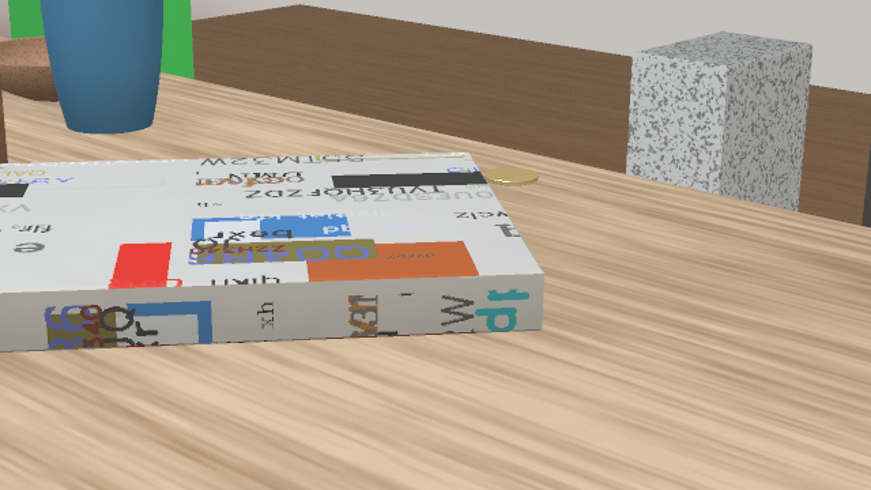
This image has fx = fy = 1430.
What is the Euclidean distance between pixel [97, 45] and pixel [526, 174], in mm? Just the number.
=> 216
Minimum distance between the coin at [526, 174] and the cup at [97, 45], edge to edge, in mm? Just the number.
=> 182
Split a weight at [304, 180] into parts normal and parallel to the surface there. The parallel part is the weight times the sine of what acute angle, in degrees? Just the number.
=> 0
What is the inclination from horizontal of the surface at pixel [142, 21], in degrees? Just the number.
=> 87
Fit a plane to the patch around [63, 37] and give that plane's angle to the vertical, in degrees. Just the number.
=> 4
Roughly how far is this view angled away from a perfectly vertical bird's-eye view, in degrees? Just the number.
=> 72
